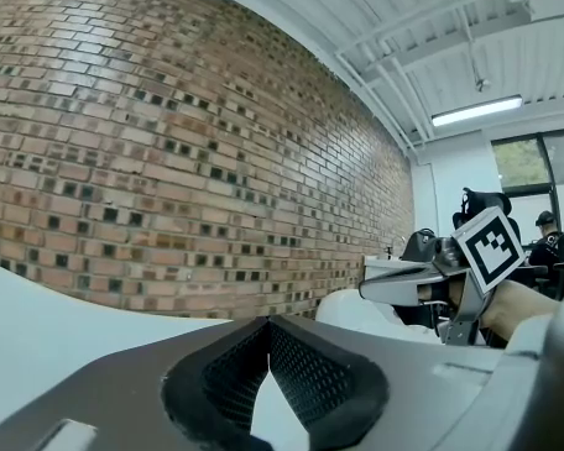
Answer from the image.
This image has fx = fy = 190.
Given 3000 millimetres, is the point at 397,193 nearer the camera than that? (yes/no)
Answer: Yes.
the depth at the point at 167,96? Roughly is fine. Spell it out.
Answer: Five hundred fifty-six millimetres.
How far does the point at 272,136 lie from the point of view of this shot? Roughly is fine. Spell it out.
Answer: Nine hundred two millimetres.
